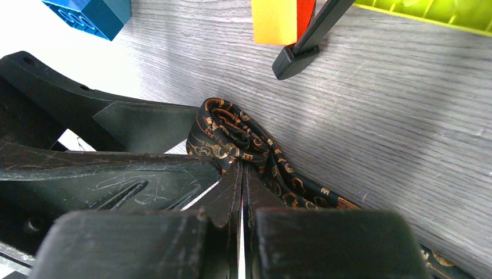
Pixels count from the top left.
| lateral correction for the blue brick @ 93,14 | Left |
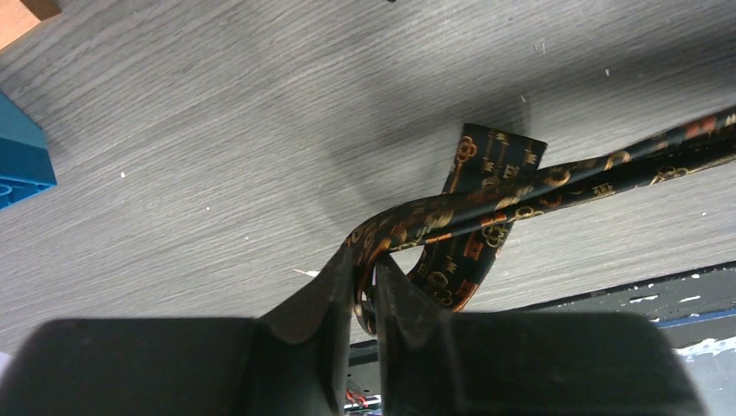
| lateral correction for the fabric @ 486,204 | Right |
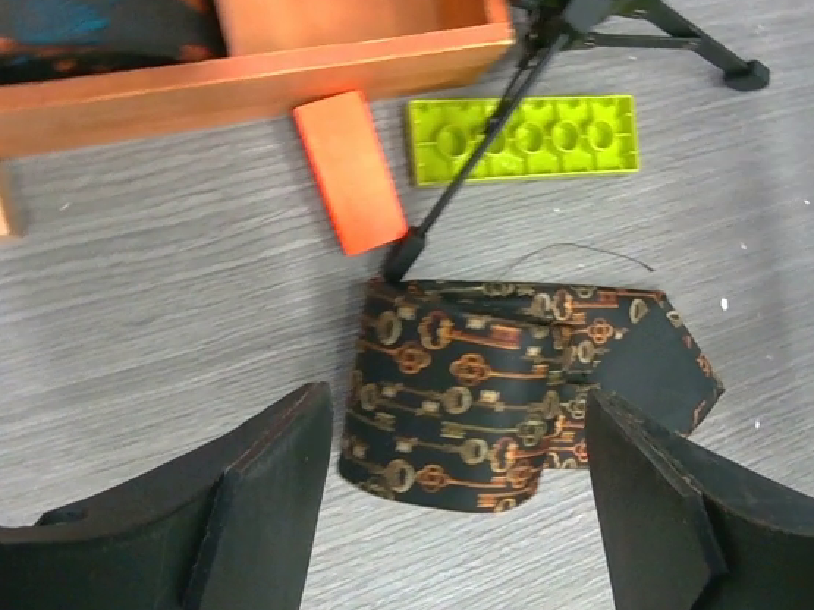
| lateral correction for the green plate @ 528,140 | Right |
